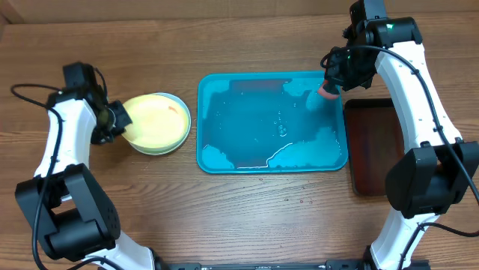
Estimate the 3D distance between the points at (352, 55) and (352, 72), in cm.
3.4
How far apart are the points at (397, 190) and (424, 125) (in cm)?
10.7
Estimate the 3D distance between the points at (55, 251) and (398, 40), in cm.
59.3
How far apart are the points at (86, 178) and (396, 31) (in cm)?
51.3
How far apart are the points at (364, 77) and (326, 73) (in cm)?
8.3
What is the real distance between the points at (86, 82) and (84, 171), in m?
0.286
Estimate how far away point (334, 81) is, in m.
0.734
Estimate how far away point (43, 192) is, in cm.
47.5
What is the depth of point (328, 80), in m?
0.738
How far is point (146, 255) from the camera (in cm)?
67.0
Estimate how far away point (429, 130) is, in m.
0.470
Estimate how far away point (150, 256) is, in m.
0.689
